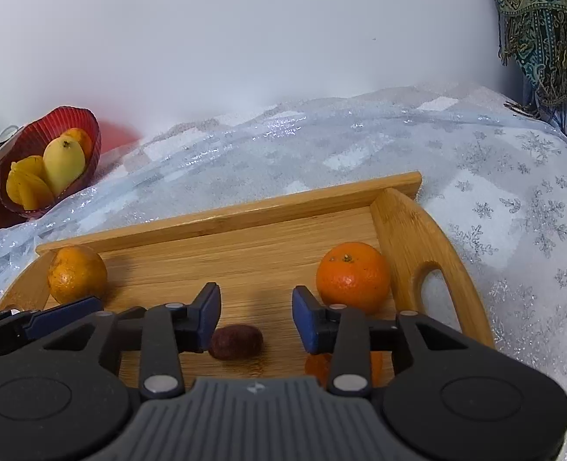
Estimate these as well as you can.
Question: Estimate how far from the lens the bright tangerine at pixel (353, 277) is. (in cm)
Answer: Somewhere near 16.8 cm.

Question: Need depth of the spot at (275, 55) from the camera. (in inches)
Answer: 18.6 in.

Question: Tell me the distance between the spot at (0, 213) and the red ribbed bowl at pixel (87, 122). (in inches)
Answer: Straight line: 9.5 in.

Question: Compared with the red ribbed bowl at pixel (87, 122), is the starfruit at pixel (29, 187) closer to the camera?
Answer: Yes.

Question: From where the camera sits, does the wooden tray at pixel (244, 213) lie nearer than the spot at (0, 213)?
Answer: Yes.

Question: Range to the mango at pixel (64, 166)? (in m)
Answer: About 0.392 m.

